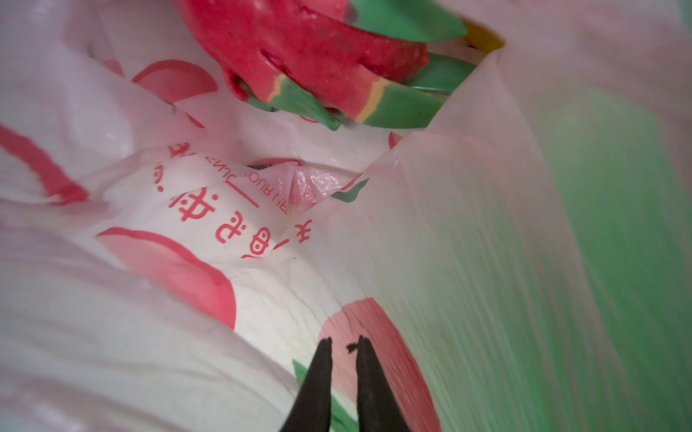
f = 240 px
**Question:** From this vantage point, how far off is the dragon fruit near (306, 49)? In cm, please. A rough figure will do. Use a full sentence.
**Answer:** Seen from the camera, the dragon fruit near (306, 49) lies at a depth of 10 centimetres.

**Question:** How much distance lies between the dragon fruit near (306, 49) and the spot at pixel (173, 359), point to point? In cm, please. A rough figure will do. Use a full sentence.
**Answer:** A string stretched from the dragon fruit near (306, 49) to the spot at pixel (173, 359) would measure 17 centimetres.

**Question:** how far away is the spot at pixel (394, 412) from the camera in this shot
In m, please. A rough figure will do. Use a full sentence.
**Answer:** The z-distance from the camera to the spot at pixel (394, 412) is 0.06 metres.

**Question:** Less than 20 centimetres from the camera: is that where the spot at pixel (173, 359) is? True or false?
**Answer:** True

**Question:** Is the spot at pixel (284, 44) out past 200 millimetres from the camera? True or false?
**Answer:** False

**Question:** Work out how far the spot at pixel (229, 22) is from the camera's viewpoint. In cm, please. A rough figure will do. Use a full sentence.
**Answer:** The spot at pixel (229, 22) lies at roughly 10 centimetres from the camera.

